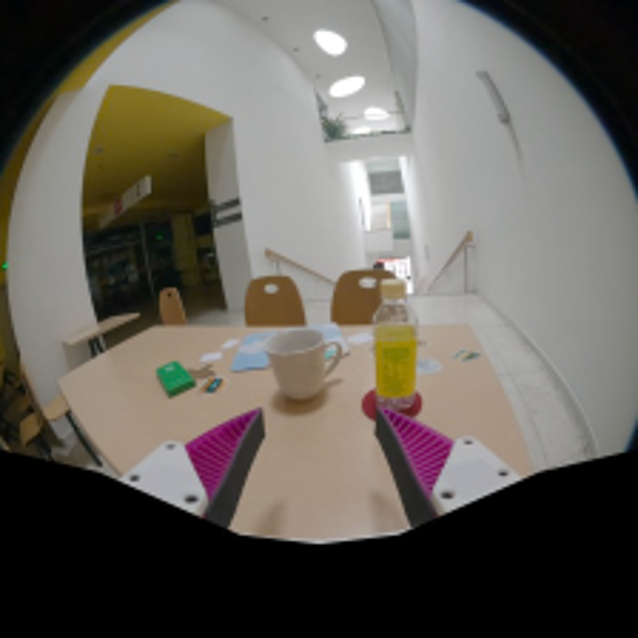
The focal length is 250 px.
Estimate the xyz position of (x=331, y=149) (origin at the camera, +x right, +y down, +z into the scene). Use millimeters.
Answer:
(368, -4984, 6150)

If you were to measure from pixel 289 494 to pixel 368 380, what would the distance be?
244 mm

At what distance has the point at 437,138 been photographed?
330.0 centimetres

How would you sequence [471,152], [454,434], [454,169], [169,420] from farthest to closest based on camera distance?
[454,169], [471,152], [169,420], [454,434]

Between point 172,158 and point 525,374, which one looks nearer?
point 525,374

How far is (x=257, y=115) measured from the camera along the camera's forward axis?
317.6 centimetres

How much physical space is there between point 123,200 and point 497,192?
498.9cm

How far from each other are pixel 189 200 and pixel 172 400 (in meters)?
7.573

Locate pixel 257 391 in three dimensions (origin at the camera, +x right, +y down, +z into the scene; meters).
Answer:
(-0.109, 0.130, 0.421)

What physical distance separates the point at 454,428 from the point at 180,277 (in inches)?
360.89

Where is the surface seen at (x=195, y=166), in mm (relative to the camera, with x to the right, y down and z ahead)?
(-2644, -3221, 4073)

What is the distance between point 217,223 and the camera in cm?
343.8

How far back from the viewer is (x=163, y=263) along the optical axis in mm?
7105

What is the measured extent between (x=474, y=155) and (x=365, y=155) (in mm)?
4749

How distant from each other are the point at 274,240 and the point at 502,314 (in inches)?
140.30

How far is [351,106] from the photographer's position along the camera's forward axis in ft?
17.579

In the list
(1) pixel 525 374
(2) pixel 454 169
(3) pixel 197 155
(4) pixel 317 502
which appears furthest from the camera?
(3) pixel 197 155

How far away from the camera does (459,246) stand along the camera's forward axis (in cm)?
336.5

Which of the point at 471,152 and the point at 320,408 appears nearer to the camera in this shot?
the point at 320,408

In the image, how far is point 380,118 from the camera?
18.043 ft

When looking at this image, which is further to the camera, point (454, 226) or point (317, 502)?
point (454, 226)

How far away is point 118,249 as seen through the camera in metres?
5.585

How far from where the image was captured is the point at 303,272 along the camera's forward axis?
479.0cm
